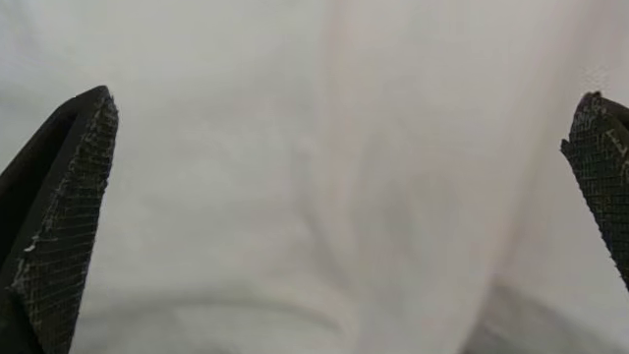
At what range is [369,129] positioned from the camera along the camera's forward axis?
0.931ft

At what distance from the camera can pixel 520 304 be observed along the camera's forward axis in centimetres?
35.2

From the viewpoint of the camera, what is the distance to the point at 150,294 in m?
0.326

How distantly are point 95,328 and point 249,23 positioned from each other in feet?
0.679

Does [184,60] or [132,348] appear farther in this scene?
[132,348]

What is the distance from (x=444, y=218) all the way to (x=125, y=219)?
0.158 meters

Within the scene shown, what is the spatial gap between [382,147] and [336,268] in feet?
0.192

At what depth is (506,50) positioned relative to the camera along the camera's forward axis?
0.918ft

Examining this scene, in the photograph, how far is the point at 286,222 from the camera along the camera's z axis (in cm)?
29.4

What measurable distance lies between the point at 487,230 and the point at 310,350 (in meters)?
0.098

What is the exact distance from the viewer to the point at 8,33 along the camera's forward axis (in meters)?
0.321

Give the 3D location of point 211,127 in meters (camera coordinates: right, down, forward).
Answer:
(-0.049, -0.024, 0.299)

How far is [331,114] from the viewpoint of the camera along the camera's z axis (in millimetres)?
287

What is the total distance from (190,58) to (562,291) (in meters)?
0.225

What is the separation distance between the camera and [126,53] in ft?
0.999

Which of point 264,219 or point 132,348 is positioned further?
point 132,348

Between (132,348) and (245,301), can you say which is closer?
(245,301)

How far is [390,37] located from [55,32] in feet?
0.548

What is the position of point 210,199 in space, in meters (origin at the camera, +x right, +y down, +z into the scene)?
(-0.050, 0.010, 0.303)

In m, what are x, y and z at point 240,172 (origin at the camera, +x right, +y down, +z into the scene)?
(-0.035, -0.002, 0.297)

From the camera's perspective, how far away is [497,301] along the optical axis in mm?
360
